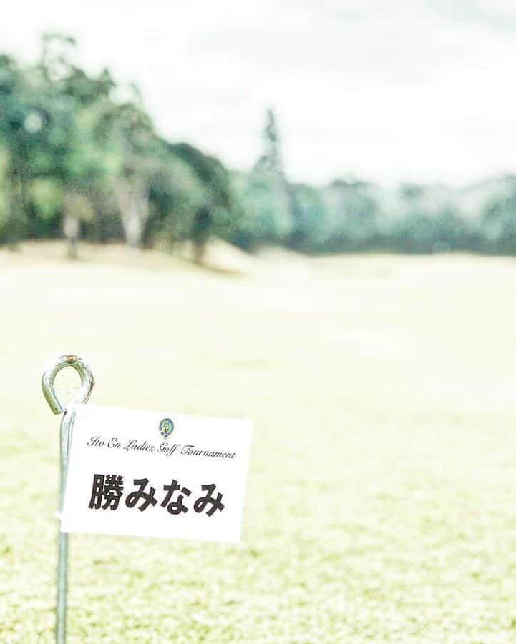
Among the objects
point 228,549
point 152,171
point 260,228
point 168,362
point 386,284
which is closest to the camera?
point 228,549

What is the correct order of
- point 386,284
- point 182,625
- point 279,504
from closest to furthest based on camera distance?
point 182,625
point 279,504
point 386,284

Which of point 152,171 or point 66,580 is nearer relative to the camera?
point 66,580

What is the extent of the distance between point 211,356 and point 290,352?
1.29 metres

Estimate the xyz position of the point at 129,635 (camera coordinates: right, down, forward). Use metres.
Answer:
(-0.47, 1.14, 3.28)

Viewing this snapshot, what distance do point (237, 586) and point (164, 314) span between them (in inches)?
519

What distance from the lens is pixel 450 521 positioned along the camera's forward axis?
477cm

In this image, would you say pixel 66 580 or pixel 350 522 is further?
pixel 350 522

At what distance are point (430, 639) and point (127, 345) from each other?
939cm

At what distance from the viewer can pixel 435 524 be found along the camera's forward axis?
4.73m

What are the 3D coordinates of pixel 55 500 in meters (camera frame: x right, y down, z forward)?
(-1.13, 1.00, 5.04)

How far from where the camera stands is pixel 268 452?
634 cm

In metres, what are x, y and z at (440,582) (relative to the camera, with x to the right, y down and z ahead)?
(0.80, 1.15, 3.88)

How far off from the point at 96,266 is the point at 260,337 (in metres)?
24.9

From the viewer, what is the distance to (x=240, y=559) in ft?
13.6

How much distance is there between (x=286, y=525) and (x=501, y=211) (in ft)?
235

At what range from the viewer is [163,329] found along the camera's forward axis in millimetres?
14280

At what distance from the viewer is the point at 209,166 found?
48.7 m

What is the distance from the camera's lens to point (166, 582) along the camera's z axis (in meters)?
3.83

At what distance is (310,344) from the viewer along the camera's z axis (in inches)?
516

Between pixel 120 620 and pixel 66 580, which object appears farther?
pixel 120 620

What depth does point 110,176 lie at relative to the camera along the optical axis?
1685 inches

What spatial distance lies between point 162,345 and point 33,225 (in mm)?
32180
